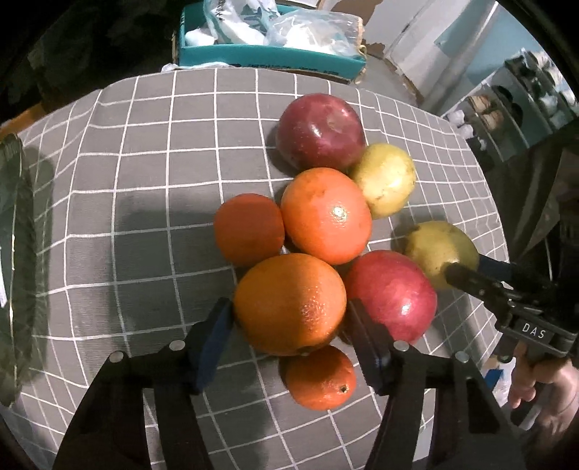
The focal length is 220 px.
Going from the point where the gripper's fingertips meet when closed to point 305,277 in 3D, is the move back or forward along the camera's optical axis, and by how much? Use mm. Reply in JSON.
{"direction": "back", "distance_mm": 28}

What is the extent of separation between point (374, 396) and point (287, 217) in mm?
160

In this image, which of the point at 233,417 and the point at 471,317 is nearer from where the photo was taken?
the point at 233,417

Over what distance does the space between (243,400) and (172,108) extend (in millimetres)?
238

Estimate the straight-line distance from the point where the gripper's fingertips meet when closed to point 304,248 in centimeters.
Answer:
3.3

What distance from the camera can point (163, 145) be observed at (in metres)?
0.143

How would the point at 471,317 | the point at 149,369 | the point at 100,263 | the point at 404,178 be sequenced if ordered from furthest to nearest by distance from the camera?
the point at 471,317 > the point at 404,178 > the point at 100,263 > the point at 149,369

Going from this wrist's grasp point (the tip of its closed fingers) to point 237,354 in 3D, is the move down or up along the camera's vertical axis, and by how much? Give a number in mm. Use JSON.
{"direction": "down", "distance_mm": 37}

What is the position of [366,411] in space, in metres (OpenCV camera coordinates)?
(0.064, 0.138, 0.135)

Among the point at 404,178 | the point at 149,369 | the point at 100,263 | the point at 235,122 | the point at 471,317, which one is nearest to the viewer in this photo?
the point at 149,369

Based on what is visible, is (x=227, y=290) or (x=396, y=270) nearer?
(x=396, y=270)

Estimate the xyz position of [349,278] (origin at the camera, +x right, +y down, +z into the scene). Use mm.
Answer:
(38, 21, 131)

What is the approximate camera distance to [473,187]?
27.6 cm

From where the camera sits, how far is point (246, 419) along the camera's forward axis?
0.115 meters

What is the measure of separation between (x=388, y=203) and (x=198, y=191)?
14.3 centimetres

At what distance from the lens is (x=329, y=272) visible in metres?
0.109

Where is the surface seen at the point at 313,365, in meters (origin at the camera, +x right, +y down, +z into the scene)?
(0.015, 0.071, 0.115)

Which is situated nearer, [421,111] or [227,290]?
[227,290]

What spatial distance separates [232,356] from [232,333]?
0.62 inches

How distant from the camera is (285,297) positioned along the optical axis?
0.320 feet

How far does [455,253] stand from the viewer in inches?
5.74

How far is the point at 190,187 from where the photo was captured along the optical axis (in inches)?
5.77

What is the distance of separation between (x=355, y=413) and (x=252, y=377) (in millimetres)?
91

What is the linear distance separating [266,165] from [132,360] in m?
0.164

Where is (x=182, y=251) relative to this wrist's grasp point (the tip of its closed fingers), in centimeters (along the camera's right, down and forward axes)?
(-6.9, -3.0, 0.4)

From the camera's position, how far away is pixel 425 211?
235 millimetres

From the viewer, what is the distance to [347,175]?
166mm
